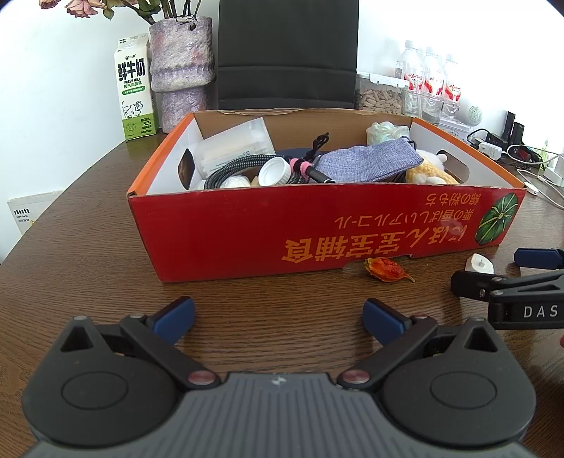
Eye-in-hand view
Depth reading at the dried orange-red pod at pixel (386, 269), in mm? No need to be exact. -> That's 170 millimetres.
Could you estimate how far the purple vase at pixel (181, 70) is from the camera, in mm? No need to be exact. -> Approximately 391 millimetres.
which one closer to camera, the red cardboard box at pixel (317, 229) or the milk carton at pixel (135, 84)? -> It's the red cardboard box.
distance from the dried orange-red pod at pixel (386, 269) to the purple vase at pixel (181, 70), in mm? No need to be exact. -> They're about 468 millimetres apart.
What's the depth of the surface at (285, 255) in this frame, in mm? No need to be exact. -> Close to 168 millimetres.
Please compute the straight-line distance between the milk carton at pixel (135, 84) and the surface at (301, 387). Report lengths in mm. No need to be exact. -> Around 582 millimetres.
